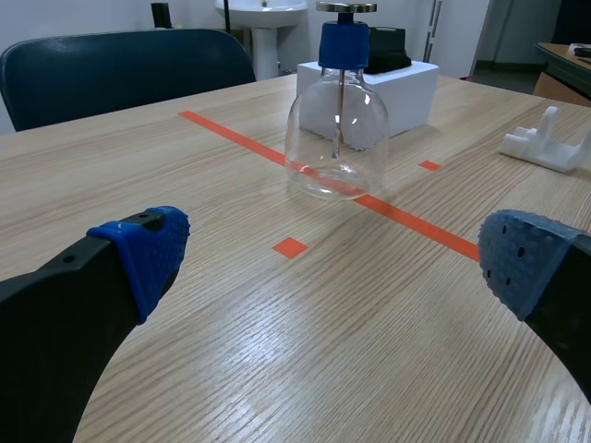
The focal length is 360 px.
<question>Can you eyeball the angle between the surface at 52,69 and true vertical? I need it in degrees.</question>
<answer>approx. 26 deg</answer>
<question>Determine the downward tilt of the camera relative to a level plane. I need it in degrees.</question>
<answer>approx. 35 deg</answer>
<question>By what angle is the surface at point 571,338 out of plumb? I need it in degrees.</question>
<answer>approx. 0 deg</answer>
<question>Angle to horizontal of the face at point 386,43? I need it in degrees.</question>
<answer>approx. 79 deg</answer>
